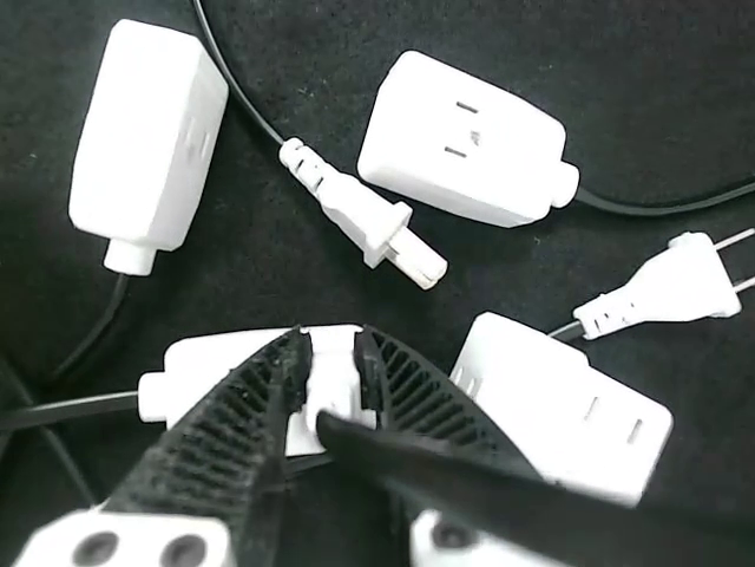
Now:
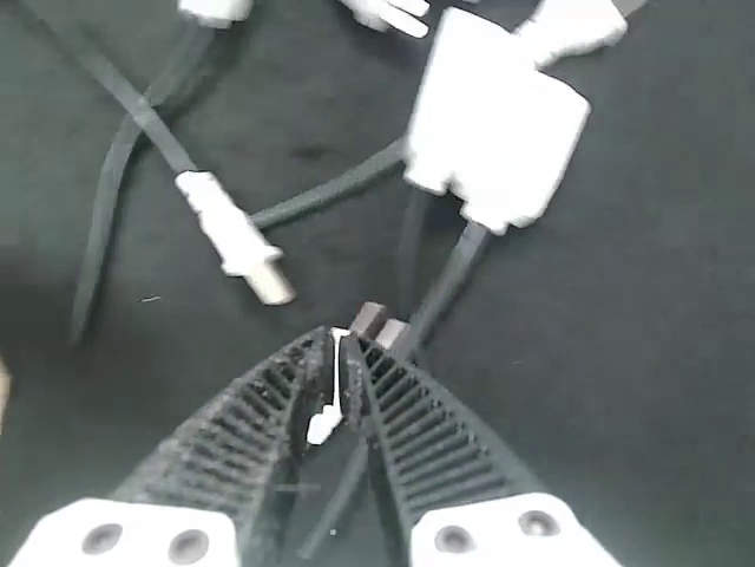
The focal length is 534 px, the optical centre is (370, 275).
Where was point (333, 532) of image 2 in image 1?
out of view
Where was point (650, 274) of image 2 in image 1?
out of view
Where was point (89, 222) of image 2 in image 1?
out of view
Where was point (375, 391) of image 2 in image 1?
on the gripper
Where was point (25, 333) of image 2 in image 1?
out of view
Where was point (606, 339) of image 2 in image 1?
out of view
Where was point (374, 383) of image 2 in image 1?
on the gripper
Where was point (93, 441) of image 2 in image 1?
out of view
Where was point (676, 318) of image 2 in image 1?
out of view
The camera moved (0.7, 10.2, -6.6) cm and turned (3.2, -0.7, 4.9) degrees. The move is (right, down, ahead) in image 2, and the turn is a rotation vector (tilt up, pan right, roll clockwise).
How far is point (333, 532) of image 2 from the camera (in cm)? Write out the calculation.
In image 1: out of view, so can't triangulate
Depth: about 19.1 cm
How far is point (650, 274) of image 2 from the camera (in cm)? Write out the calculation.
In image 1: out of view, so can't triangulate
Depth: about 20.7 cm
